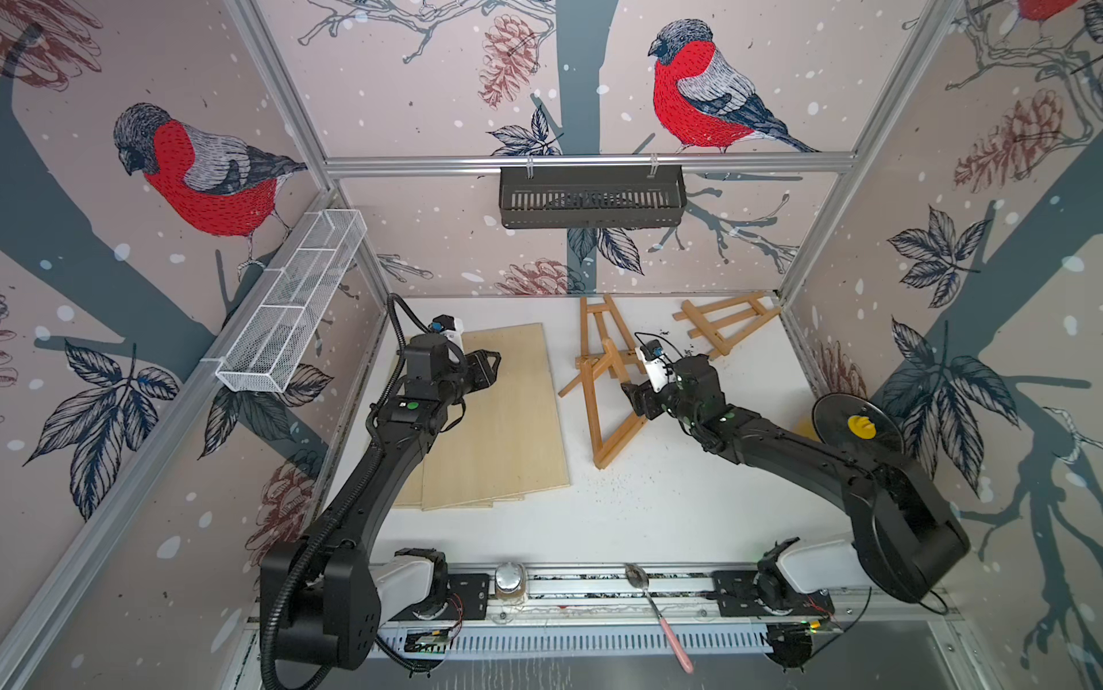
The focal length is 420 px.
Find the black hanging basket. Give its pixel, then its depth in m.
(552, 198), 1.077 m
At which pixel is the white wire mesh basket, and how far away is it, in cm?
(266, 351), 72.0 cm
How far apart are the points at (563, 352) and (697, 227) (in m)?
0.487
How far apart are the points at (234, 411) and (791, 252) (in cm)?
133.1
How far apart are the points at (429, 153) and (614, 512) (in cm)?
88.0
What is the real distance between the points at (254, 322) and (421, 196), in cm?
49.1
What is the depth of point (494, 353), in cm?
80.7
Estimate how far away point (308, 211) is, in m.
0.907
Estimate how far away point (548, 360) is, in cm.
107.2
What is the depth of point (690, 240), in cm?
113.7
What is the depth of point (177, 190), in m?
0.621
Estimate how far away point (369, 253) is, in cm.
113.4
